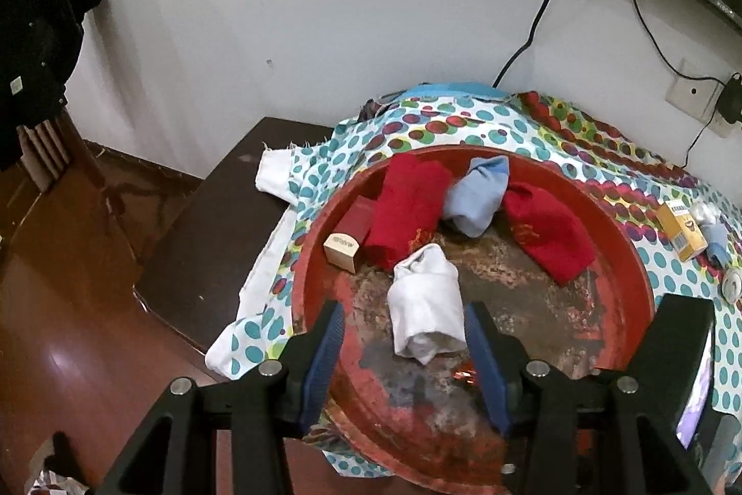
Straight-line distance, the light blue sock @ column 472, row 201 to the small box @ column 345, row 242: 12 cm.
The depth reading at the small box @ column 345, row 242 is 25 cm.
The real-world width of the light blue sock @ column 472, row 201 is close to 4 cm.
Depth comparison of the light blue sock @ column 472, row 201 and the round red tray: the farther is the light blue sock.
